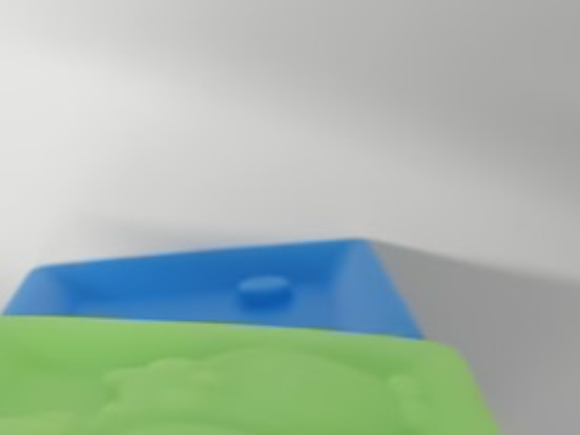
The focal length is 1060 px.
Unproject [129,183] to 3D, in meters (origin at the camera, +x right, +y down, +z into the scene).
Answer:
(-0.025, -0.005, 0.164)

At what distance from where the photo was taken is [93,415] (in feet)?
0.29

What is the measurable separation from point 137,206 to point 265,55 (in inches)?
1.18

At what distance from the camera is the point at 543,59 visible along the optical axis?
0.540 feet

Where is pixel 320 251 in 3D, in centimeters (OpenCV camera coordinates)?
(0.5, 0.5, 16.5)

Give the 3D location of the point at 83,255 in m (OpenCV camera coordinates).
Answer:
(-0.033, 0.006, 0.166)

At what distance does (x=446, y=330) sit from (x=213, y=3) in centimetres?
6.3

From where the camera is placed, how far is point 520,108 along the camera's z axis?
0.544ft

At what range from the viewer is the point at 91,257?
0.17 m

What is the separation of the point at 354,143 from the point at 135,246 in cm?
3.7

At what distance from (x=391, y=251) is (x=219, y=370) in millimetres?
74

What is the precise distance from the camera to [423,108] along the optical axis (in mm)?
165

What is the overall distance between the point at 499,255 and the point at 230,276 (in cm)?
4.3

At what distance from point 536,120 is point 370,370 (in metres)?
0.08

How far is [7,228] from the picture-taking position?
165mm

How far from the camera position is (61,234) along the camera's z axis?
0.542 ft

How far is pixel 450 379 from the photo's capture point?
0.10 metres

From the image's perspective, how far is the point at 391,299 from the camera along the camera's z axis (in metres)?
0.14
